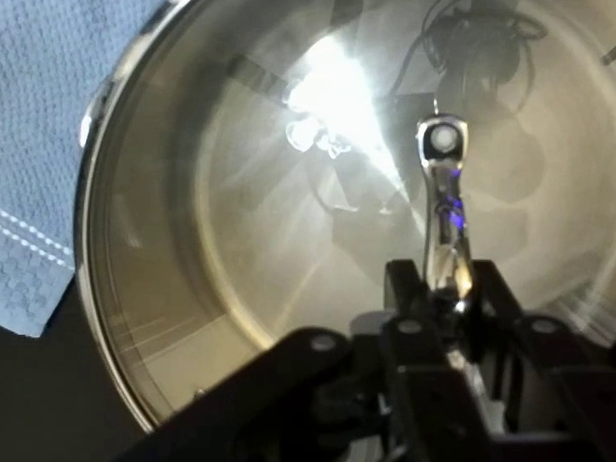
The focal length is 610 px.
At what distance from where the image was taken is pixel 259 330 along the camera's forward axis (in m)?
0.352

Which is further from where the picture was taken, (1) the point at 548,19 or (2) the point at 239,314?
(2) the point at 239,314

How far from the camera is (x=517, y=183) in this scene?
313 mm

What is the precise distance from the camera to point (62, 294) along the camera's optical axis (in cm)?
35.3

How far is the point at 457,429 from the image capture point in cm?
8.8

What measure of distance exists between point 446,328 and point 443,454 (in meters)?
0.078

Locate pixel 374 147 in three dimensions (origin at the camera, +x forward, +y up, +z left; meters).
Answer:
(0.319, 0.044, -0.035)

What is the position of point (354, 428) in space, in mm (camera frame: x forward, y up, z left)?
(123, -40, -10)

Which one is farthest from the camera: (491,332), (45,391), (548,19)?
(45,391)

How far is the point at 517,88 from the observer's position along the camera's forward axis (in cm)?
29.6

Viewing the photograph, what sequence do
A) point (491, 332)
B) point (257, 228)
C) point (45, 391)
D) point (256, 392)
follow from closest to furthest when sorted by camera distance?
point (256, 392), point (491, 332), point (257, 228), point (45, 391)

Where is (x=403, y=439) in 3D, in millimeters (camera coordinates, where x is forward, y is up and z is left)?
(89, -31, -14)

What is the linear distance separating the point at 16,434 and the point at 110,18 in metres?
0.261

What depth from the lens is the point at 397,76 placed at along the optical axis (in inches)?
12.00

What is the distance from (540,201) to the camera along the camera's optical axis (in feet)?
1.027

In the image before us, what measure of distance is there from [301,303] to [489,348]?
21.0 centimetres

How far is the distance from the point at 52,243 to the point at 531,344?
0.292m

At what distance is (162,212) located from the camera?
30.4cm

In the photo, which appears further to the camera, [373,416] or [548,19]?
[548,19]

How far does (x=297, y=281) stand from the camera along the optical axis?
13.59 inches

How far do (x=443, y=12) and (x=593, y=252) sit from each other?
143 millimetres

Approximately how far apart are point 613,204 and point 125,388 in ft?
0.798

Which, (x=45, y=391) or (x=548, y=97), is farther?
(x=45, y=391)
